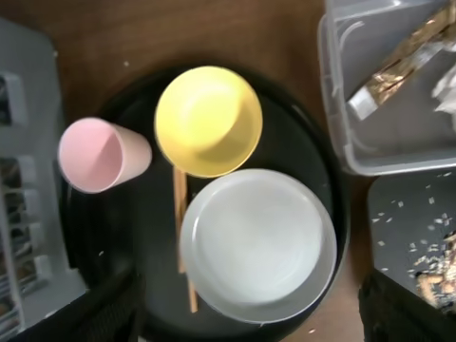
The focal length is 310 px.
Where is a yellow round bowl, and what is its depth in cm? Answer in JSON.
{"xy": [209, 120], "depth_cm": 37.4}
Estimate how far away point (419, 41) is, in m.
0.33
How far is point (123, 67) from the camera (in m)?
0.40
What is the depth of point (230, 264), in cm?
39.0
